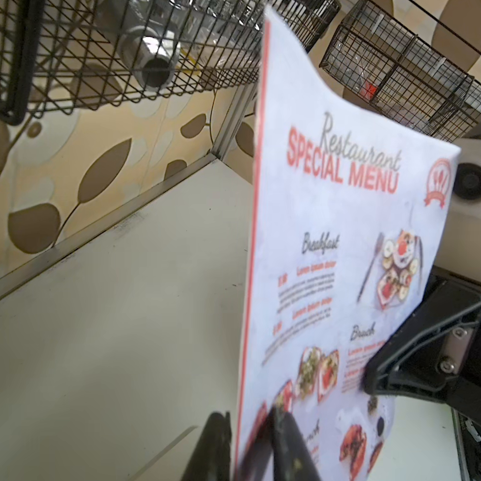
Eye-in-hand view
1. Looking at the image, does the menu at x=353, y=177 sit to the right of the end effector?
yes
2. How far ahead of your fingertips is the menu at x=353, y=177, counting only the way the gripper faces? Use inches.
1.5
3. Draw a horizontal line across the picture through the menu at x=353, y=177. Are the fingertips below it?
yes
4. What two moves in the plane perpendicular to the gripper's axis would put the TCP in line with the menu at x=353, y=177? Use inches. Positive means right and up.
(1.3, 2.4)
